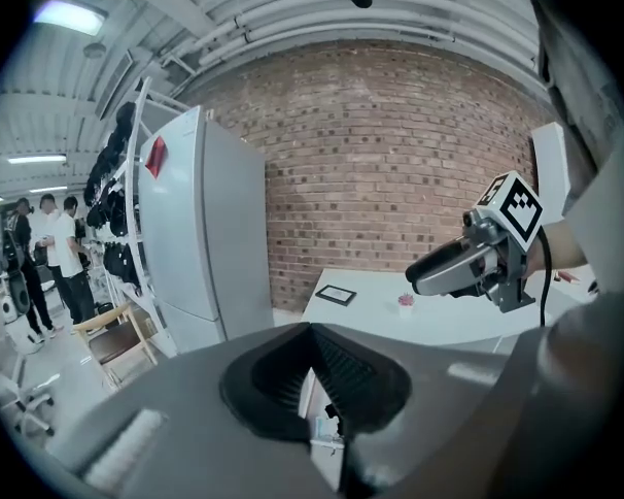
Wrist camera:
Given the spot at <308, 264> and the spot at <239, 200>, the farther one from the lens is the spot at <308, 264>.
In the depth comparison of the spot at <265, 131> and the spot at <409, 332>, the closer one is the spot at <409, 332>.
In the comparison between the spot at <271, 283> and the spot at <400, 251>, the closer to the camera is the spot at <400, 251>.
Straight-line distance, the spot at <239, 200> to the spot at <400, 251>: 37.3 inches.
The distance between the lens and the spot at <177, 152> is 15.8 inches.
